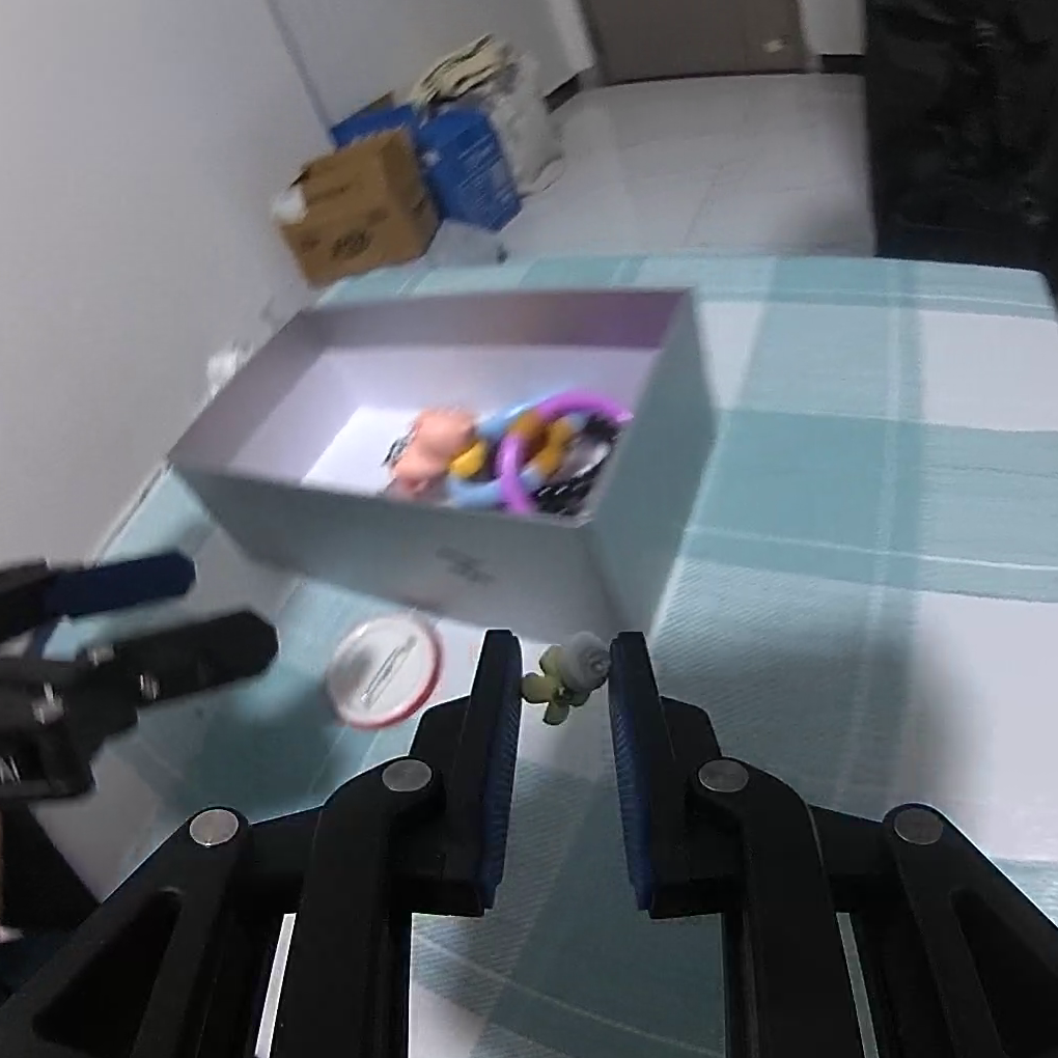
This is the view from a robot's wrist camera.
Does the black bag seen at (979, 80) appear somewhere other than right of the photo's centre?
no
Which side edge of the frame is the black bag seen at (979, 80) farthest from: left or right?
left
